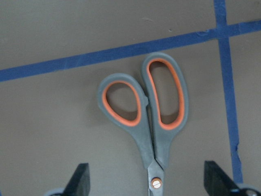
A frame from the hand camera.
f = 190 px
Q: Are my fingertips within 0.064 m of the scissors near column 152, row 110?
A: yes
